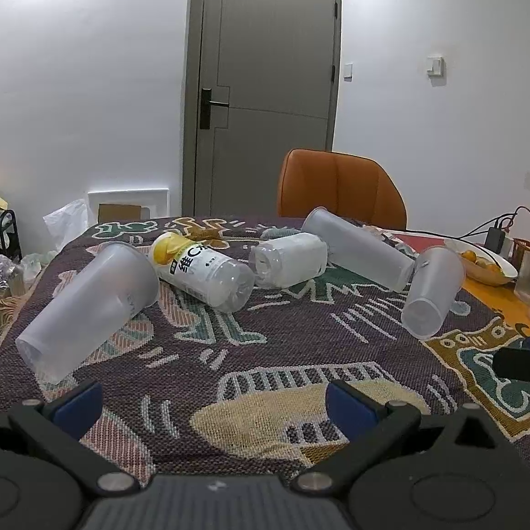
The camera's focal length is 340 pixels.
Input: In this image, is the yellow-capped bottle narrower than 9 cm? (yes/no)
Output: Yes
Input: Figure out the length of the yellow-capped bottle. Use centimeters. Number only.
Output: 13.4
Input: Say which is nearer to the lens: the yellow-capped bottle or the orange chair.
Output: yellow-capped bottle
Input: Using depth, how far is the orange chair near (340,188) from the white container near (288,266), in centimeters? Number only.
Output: 72.0
